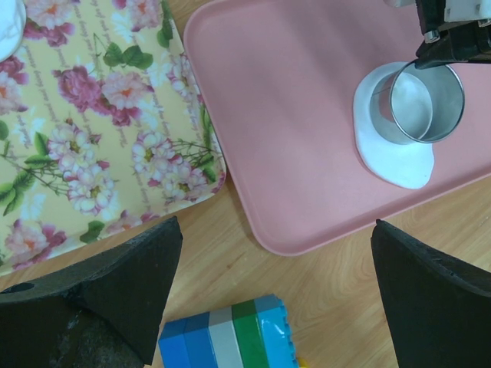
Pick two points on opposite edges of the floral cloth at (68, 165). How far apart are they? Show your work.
Real span: about 16.2 cm
Opposite edges: (23, 42), (96, 239)
Span in the image = sqrt((96 - 23)^2 + (239 - 42)^2) = 210 px
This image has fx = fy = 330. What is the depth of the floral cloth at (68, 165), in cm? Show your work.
Depth = focal length * real span / span in the image = 330 * 16.2 / 210 = 25.5 cm
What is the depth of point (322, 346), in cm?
30.3
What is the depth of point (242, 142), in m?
0.284
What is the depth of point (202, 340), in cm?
25.4
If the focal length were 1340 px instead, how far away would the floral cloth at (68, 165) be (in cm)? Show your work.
Depth = focal length * real span / span in the image = 1340 * 16.2 / 210 = 103.4 cm
